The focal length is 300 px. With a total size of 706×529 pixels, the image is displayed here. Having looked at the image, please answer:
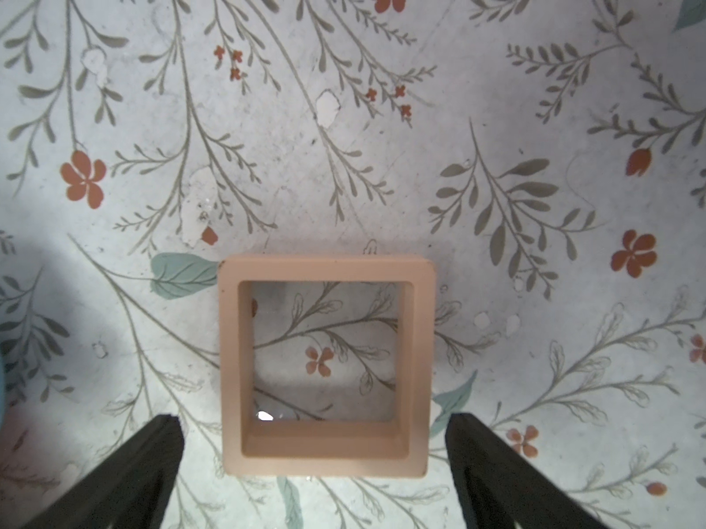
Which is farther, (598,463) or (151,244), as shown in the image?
(598,463)

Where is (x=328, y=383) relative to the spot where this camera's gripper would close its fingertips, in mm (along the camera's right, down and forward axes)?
(0, -7, 19)

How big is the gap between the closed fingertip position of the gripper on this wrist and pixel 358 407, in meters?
0.024

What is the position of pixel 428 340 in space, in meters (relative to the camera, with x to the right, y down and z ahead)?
(0.024, 0.023, 0.100)

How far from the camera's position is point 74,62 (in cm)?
9.5

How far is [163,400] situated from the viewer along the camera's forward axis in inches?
4.27

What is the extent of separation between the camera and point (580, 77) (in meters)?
0.113

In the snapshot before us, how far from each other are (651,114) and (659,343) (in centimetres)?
7.8

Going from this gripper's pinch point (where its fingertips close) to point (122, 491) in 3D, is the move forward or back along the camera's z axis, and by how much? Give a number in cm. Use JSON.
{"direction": "back", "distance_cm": 3.4}

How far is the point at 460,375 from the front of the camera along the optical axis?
4.67 inches

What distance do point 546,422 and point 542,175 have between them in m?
0.088

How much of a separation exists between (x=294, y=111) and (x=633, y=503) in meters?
0.193

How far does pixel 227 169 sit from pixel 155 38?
5.0cm

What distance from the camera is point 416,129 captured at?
0.359 feet

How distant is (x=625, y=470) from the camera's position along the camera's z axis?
0.128 m

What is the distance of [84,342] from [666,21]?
9.30 inches

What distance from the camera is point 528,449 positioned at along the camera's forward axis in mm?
124

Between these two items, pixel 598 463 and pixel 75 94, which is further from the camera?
pixel 598 463

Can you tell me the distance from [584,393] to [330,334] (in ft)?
0.329

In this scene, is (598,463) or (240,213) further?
(598,463)

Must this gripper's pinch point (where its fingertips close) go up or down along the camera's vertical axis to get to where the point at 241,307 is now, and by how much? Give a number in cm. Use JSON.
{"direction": "up", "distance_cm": 3.6}

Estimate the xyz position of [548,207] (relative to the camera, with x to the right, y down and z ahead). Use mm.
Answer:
(70, -20, 116)

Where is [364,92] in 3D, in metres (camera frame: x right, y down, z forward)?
(0.003, -0.058, 0.106)

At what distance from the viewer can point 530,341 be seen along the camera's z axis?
0.394 feet

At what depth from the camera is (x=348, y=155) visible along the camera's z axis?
10.8cm
